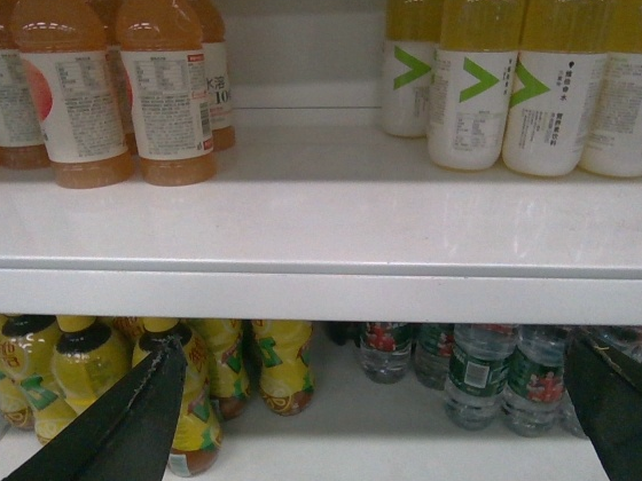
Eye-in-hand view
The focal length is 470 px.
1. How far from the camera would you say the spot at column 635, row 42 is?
0.347 m
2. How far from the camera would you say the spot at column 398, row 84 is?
0.485 m
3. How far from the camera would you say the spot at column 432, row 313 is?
0.274 m
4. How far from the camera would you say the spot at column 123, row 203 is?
0.357 m
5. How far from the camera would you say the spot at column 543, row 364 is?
0.454 m
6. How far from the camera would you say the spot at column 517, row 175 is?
0.406 m
